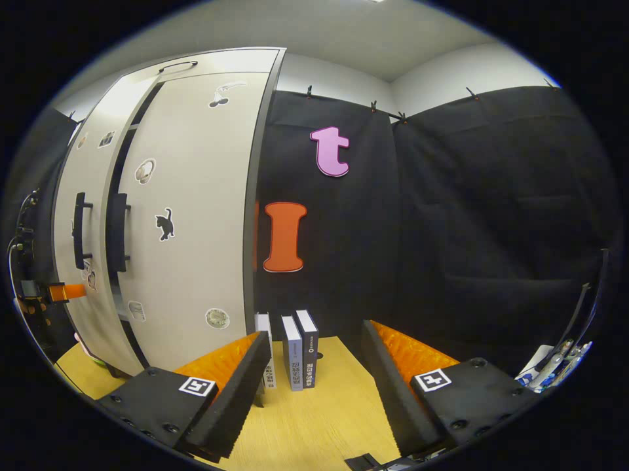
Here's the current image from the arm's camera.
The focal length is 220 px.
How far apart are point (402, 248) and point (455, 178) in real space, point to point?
44.1 centimeters.

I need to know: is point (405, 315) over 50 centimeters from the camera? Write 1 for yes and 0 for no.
1

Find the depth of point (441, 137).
72.7 centimeters.

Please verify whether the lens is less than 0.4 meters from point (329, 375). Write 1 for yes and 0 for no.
0

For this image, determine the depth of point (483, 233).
59.8 centimeters.

